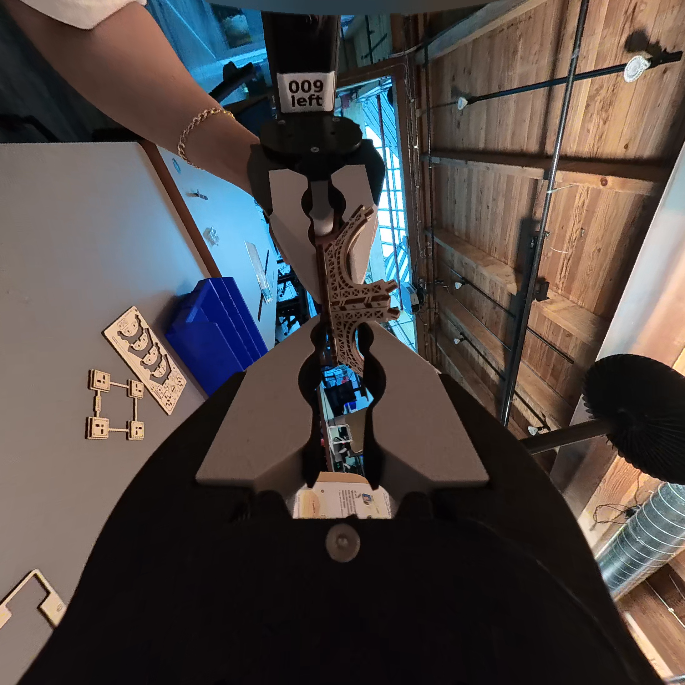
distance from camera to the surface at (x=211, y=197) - 94.5 cm.
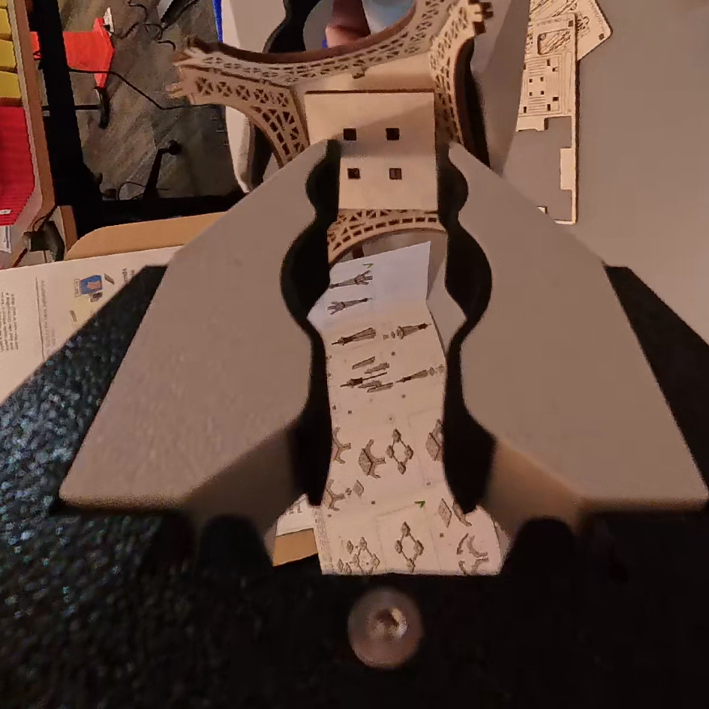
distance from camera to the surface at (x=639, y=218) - 42.2 cm.
